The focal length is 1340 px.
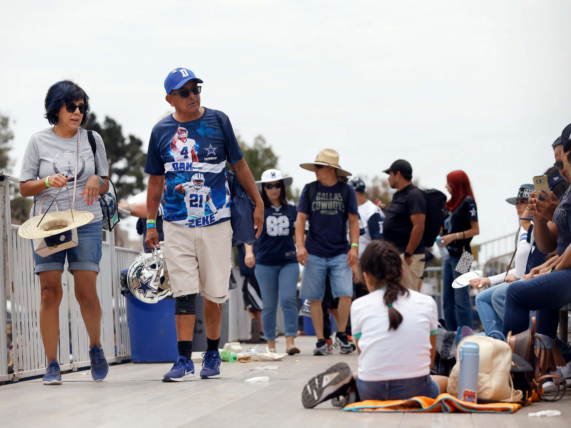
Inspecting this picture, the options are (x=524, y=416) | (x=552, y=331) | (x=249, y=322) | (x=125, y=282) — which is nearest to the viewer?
(x=524, y=416)

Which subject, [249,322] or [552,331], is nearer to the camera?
[552,331]

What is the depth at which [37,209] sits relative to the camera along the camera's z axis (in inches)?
402

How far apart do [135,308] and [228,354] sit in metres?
1.13

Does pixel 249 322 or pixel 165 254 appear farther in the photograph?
pixel 249 322

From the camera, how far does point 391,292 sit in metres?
7.07

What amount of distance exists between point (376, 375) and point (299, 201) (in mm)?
8987

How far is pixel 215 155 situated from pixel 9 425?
4111 mm

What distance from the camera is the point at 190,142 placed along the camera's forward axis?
10.1m

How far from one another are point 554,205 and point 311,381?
2.72 metres

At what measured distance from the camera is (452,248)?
16.8 meters

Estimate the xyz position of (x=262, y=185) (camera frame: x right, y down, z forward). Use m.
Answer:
(-0.29, -0.36, 16.55)

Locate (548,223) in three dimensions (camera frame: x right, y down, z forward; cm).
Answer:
(189, 7, 962)

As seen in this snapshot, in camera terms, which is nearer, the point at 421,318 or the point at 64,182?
the point at 421,318

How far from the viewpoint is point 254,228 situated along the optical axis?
34.9 ft

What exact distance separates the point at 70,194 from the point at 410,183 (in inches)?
281

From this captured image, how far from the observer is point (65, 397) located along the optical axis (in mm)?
8440

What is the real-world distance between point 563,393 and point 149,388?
3017 millimetres

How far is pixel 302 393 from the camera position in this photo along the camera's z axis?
7.79m

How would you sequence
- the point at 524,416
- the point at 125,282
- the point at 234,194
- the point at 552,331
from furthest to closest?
the point at 125,282 → the point at 234,194 → the point at 552,331 → the point at 524,416

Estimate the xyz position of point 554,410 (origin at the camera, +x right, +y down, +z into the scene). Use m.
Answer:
(1.39, 1.01, 6.88)

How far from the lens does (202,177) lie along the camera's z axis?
10.1m

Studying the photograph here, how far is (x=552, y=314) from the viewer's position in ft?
28.3
